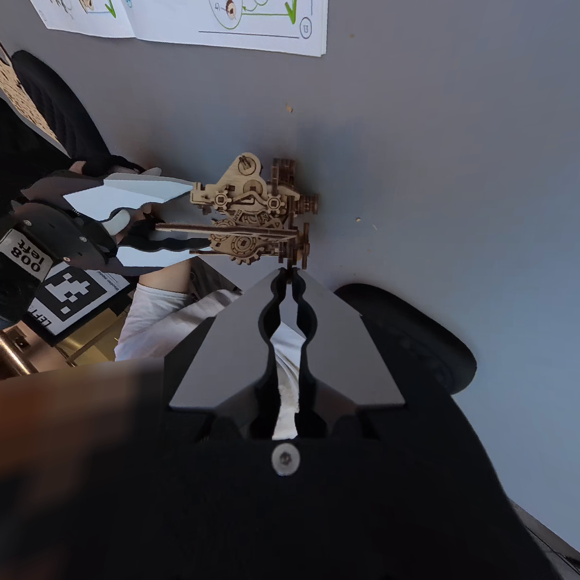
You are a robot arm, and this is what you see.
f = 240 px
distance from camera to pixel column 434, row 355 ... 173 millimeters.
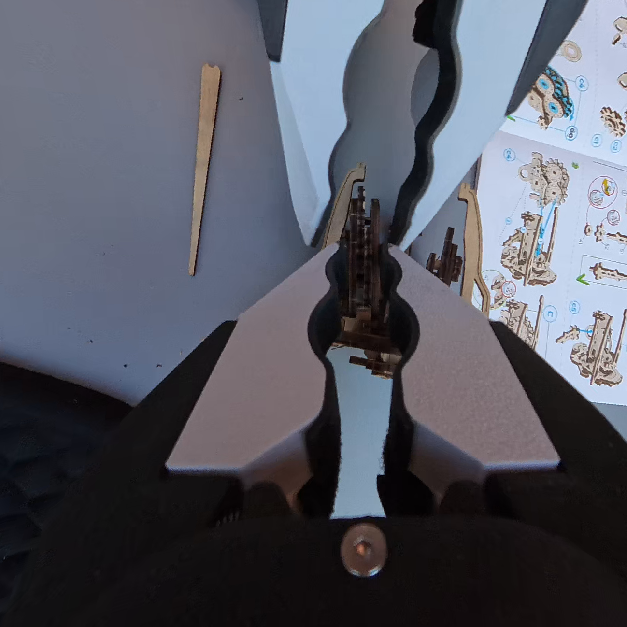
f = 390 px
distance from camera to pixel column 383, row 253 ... 121 millimeters.
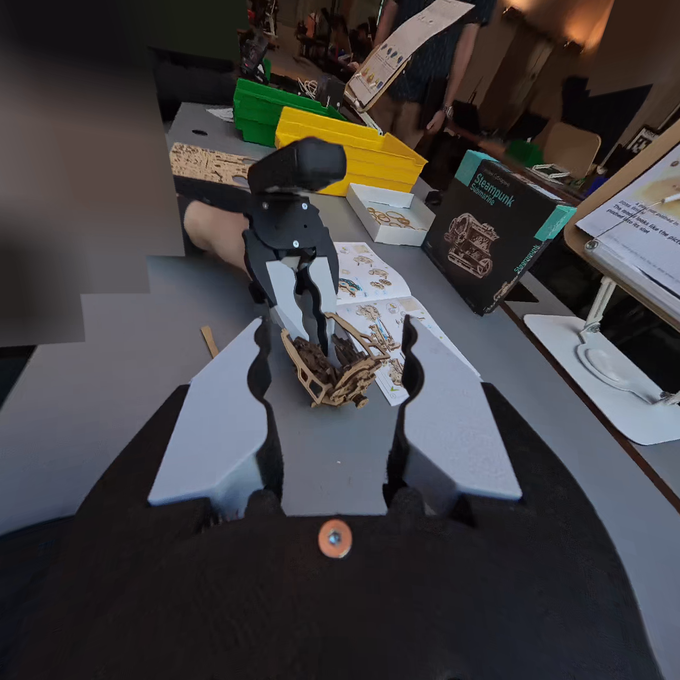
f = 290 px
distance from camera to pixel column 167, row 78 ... 800 millimeters.
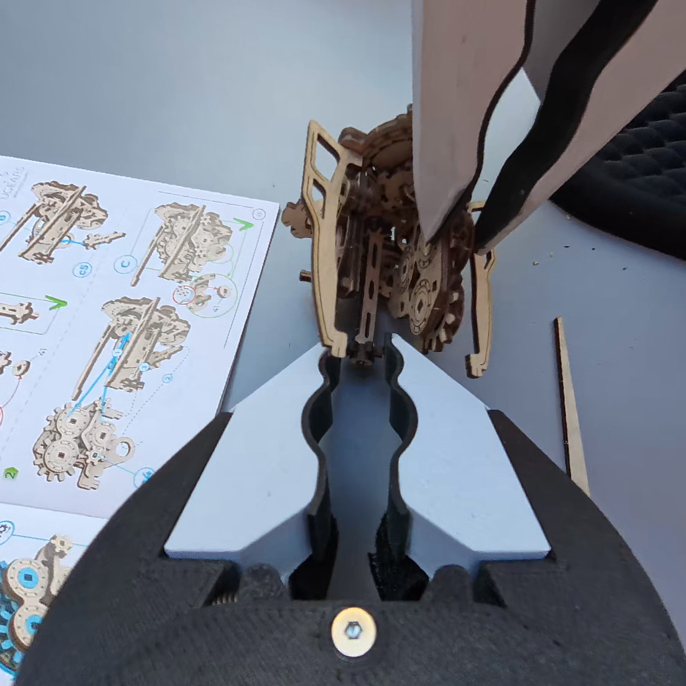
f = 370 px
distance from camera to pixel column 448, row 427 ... 87 millimeters.
